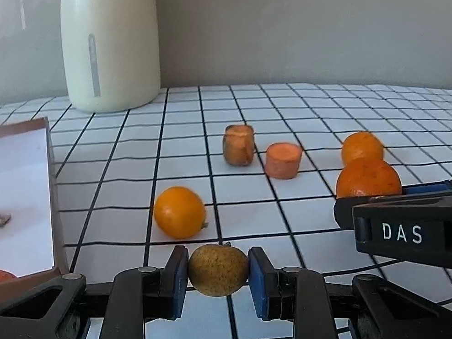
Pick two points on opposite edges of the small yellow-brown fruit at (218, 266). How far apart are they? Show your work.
Actual size ≈ 2.3 cm
Edge pixels: (218, 244), (218, 297)
Apparent size = 297 − 244 = 53 px
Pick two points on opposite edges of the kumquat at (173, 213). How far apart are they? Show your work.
Actual size ≈ 3.4 cm
Edge pixels: (153, 213), (206, 213)
Apparent size = 206 − 153 = 53 px
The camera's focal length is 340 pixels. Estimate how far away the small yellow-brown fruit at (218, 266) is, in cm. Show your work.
Depth = focal length × actual size ÷ apparent size = 340 × 2.3 ÷ 53 = 14.8 cm
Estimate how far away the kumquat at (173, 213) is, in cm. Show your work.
Depth = focal length × actual size ÷ apparent size = 340 × 3.4 ÷ 53 = 21.8 cm
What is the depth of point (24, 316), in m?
0.073
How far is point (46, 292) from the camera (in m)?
0.082
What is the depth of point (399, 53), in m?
0.537
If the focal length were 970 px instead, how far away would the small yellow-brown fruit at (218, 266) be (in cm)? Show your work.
Depth = focal length × actual size ÷ apparent size = 970 × 2.3 ÷ 53 = 42.1 cm
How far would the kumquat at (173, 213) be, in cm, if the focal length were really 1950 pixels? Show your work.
Depth = focal length × actual size ÷ apparent size = 1950 × 3.4 ÷ 53 = 125.1 cm
